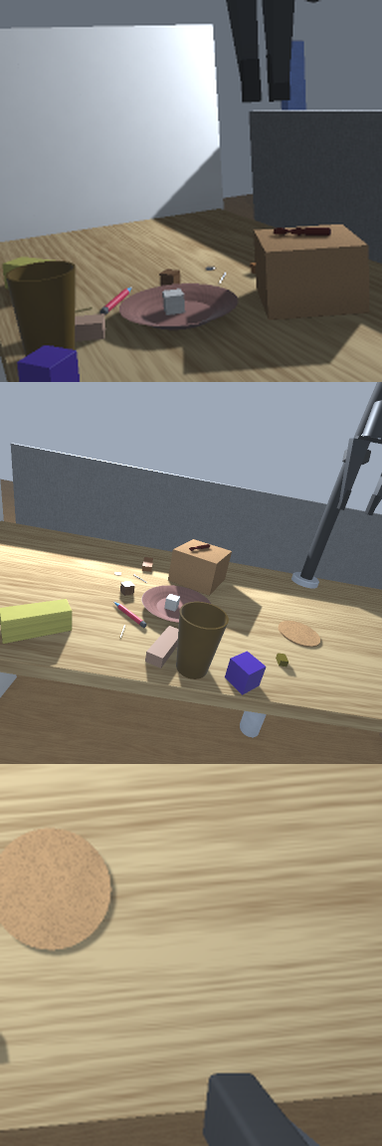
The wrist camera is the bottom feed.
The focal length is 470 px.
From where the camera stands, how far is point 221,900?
418 millimetres

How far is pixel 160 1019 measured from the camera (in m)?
0.431

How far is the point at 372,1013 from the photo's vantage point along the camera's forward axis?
1.612 ft

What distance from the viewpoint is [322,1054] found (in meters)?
0.489

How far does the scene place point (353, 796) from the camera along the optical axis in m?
0.428

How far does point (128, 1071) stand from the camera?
43.7 centimetres

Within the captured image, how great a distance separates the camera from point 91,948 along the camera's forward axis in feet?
1.296

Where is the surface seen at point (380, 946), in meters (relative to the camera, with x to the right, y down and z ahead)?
(0.161, -0.007, 0.473)

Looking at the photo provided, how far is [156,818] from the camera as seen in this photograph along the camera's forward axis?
1.258ft

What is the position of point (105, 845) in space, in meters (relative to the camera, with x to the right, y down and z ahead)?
(-0.071, -0.089, 0.377)

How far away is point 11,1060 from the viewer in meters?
0.400
